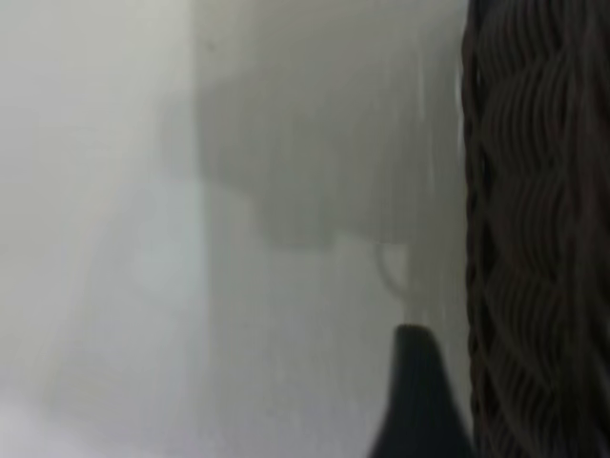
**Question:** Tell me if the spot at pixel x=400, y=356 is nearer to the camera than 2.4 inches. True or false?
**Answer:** False

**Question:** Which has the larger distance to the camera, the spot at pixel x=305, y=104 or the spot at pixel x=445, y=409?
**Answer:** The spot at pixel x=305, y=104

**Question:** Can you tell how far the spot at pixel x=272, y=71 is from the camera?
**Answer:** Approximately 7.1 inches

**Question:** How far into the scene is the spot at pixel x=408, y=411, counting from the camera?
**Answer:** Approximately 3.6 inches

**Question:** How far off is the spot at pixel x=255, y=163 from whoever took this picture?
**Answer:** Approximately 7.1 inches

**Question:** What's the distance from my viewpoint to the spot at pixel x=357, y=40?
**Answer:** Approximately 7.1 inches

